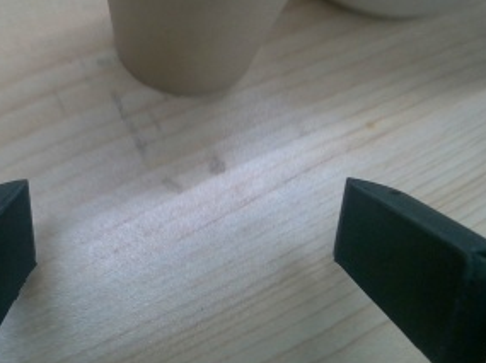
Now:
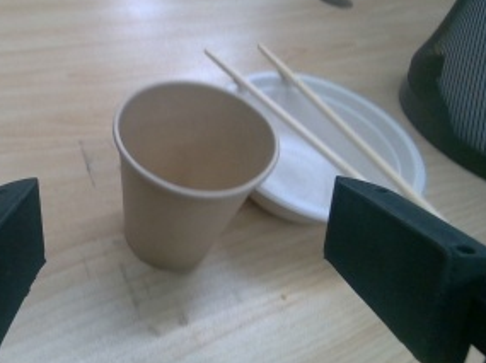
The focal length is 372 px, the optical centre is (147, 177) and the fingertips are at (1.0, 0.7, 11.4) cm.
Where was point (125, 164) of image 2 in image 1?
out of view
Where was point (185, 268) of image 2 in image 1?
[214, 92]
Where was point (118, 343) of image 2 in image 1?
[117, 205]
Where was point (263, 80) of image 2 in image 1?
out of view
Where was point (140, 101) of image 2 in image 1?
out of view
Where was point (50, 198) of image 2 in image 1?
out of view
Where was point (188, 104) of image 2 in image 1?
out of view
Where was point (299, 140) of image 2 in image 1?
out of view
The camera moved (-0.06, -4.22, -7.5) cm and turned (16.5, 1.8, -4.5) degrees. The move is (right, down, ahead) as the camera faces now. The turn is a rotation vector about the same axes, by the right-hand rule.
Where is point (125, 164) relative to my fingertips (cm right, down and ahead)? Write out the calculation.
Match in image 1: out of view, so can't triangulate
Depth by eye ≈ 15.4 cm
Right of the camera = (x - centre x) · depth / focal length = (125 - 147) · 15.4 / 372 = -0.9 cm
Down from the camera = (y - centre y) · depth / focal length = (164 - 177) · 15.4 / 372 = -0.5 cm
Offset = (right, down, depth) - fingertips = (-0.9, -0.5, 15.4) - (1.0, 0.7, 11.4) = (-1.9, -1.2, 4.0) cm
Would closing now pinch that exact spot? no
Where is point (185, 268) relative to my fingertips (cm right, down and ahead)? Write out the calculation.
Match in image 1: (214, 92)
Lens distortion: small
With the camera's turn undone = (214, 92) rotated by (-16.5, -1.8, 4.5) degrees = (203, 206)
Parallax in y = 206 - 268 = -62 px
Pixels from centre = 206 - 177 = 29 px
Depth = (focal length · move down - pixels from centre · move ahead) / parallax = (372 · (-4.22) - 29 · (-7.5)) / (-62) = (-1569.84 - (-217.5)) / (-62) = -1352.34 / (-62) = 21.8 cm
Right of the camera = (x - centre x) · depth / focal length = (185 - 147) · 21.8 / 372 = 2.2 cm
Down from the camera = (y - centre y) · depth / focal length = (268 - 177) · 21.8 / 372 = 5.3 cm
Offset = (right, down, depth) - fingertips = (2.2, 5.3, 21.8) - (1.0, 0.7, 11.4) = (1.2, 4.6, 10.4) cm
Would closing now pinch that exact spot? no
